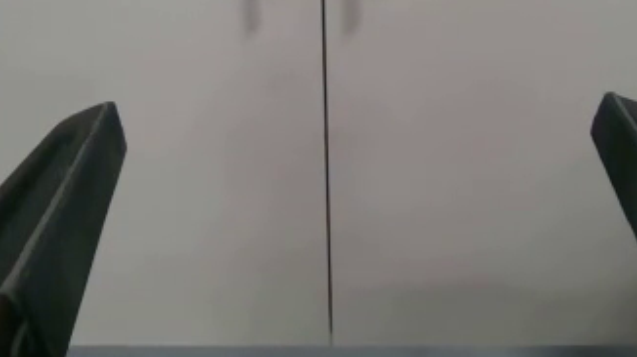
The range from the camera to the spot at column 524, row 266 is 26.9 inches.
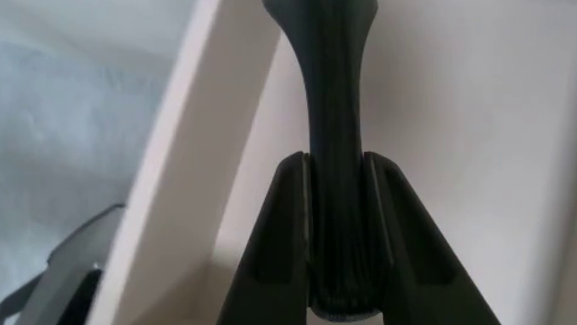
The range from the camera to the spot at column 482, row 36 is 15.4 inches.
